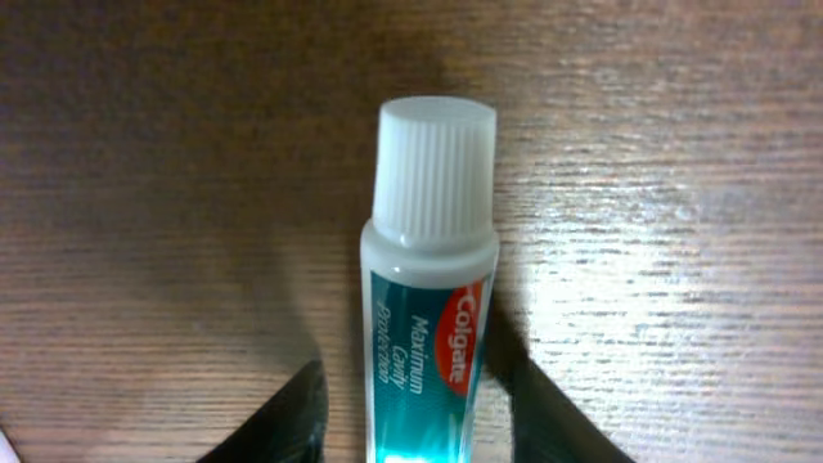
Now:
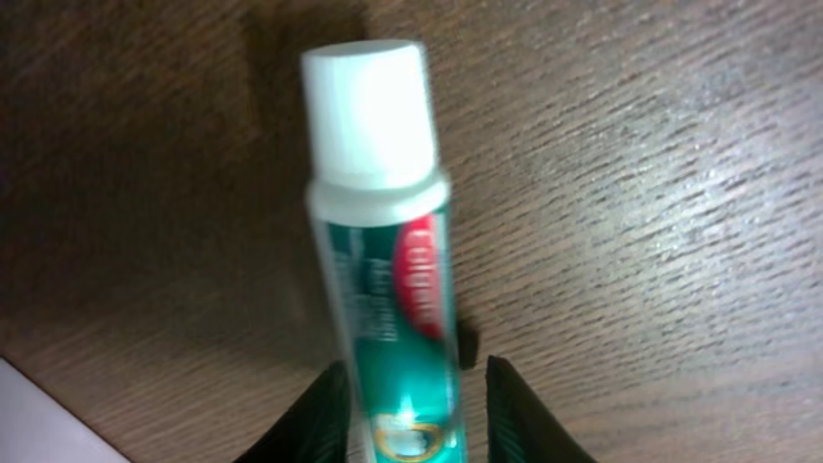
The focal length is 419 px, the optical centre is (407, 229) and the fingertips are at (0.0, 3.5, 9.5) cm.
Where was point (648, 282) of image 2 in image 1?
[580, 355]
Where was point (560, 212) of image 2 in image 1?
[540, 256]
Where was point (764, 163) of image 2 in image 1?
[724, 292]
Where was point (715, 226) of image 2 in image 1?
[659, 329]
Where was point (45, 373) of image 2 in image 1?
out of view
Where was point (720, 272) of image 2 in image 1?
[642, 371]
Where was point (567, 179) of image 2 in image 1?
[564, 228]
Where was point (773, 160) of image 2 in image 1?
[732, 292]
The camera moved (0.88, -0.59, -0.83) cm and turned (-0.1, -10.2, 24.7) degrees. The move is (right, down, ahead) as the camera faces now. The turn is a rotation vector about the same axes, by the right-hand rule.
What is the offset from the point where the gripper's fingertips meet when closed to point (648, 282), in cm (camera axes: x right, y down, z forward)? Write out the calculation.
In image 1: (580, 355)
Lens distortion: small
Without the rotation = (580, 355) rotated by (0.1, 10.2, -24.7) degrees = (716, 258)
Disparity in x = 716 - 648 = 68 px
Pixels from centre = 716 - 407 = 309 px
Depth = (focal length × move right - pixels from centre × move ahead) / disparity = (419 × 0.88 - 309 × (-0.83)) / 68 = (368.72 - (-256.47)) / 68 = 625.19 / 68 = 9.2 cm
Right of the camera = (x - centre x) × depth / focal length = (648 - 407) × 9.2 / 419 = 5.3 cm
Down from the camera = (y - centre y) × depth / focal length = (282 - 229) × 9.2 / 419 = 1.2 cm
Offset = (right, down, depth) - fingertips = (5.3, 1.2, 9.2) - (0.0, 3.5, 9.5) = (5.3, -2.3, -0.3) cm
Between the fingers? no
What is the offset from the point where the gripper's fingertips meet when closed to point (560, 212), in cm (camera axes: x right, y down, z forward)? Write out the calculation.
In image 1: (540, 256)
Lens distortion: small
Without the rotation = (540, 256) rotated by (0.1, 10.2, -24.7) degrees = (625, 178)
Disparity in x = 625 - 560 = 65 px
Pixels from centre = 625 - 407 = 218 px
Depth = (focal length × move right - pixels from centre × move ahead) / disparity = (419 × 0.88 - 218 × (-0.83)) / 65 = (368.72 - (-180.94)) / 65 = 549.66 / 65 = 8.5 cm
Right of the camera = (x - centre x) × depth / focal length = (560 - 407) × 8.5 / 419 = 3.1 cm
Down from the camera = (y - centre y) × depth / focal length = (212 - 229) × 8.5 / 419 = -0.3 cm
Offset = (right, down, depth) - fingertips = (3.1, -0.3, 8.5) - (0.0, 3.5, 9.5) = (3.1, -3.8, -1.0) cm
Between the fingers? no
